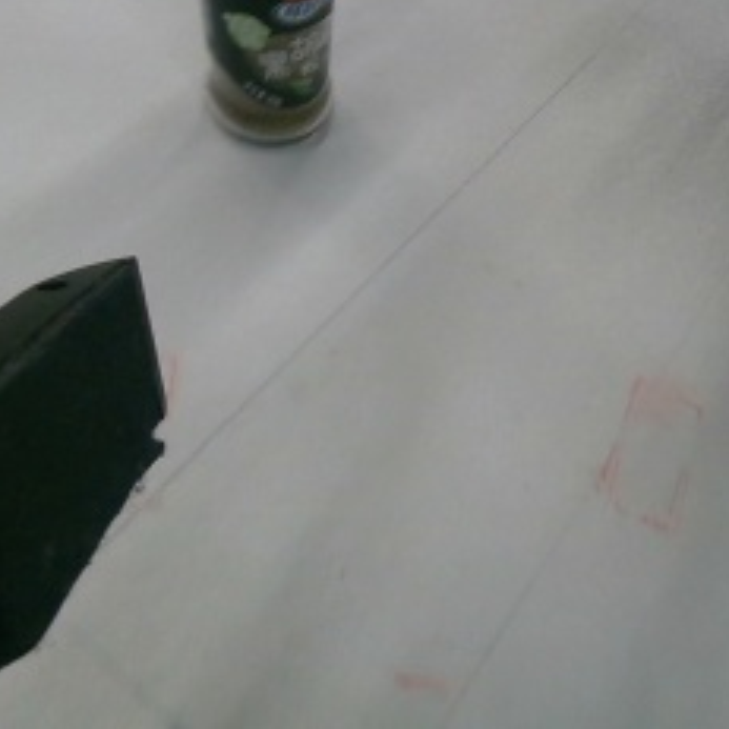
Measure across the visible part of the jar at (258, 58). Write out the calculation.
Real size: about 3.4 cm
Edges: (213, 58), (329, 58)
Size in pixels = 329 - 213 = 116 px
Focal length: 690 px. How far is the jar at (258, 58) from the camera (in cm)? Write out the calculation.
Depth = focal length * real size / size in pixels = 690 * 3.4 / 116 = 20.2 cm
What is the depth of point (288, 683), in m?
0.16
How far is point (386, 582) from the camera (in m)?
0.18
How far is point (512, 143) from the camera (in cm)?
25.2
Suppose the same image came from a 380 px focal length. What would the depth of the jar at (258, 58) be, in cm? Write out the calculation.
Depth = focal length * real size / size in pixels = 380 * 3.4 / 116 = 11.1 cm
